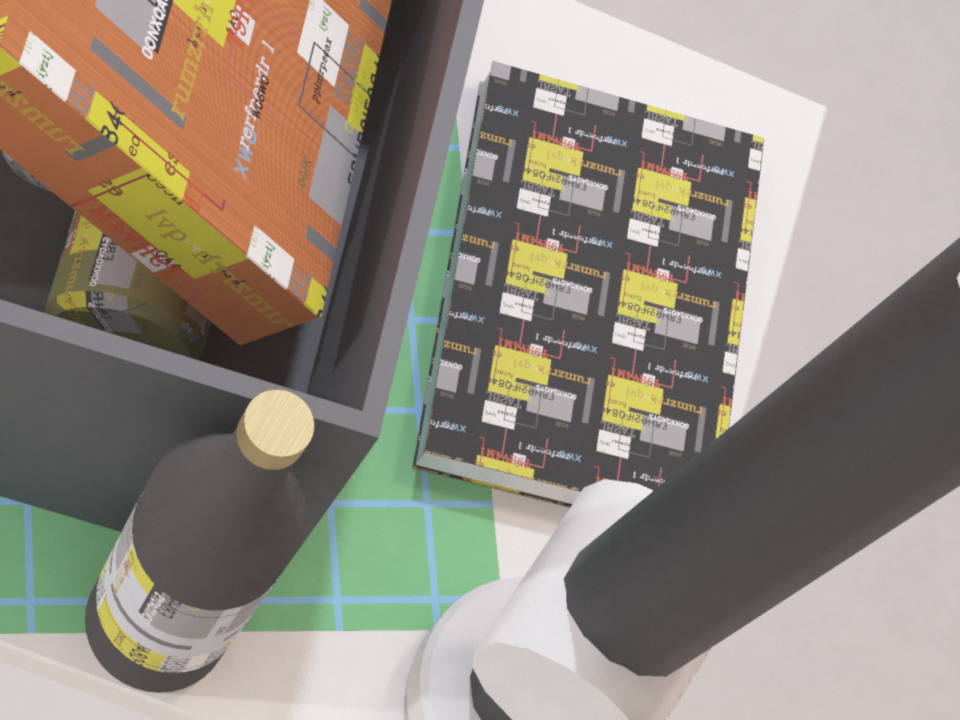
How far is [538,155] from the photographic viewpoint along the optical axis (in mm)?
1553

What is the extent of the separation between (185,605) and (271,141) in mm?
232

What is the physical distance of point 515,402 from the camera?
149.1 cm

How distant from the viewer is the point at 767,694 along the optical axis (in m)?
2.400

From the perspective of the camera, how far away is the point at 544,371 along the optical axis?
4.930 feet

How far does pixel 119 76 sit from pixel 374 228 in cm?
20.9

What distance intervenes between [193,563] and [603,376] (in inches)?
14.05

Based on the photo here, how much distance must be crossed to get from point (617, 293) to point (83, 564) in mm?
340

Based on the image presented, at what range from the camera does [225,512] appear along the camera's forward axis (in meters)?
1.203

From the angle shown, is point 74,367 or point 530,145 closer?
point 74,367

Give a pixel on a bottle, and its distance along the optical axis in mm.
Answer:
(202, 548), 1220 mm

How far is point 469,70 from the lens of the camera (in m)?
1.592

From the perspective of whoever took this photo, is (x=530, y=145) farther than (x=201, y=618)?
Yes

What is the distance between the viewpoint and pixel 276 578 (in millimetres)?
1264

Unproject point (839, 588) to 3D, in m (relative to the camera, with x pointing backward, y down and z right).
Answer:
(-2.459, 0.207, 0.326)

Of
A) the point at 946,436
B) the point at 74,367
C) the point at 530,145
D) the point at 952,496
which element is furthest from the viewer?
the point at 952,496

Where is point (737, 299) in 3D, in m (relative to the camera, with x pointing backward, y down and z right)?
(-1.554, -0.035, 0.147)

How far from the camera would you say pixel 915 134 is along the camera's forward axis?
2667 mm
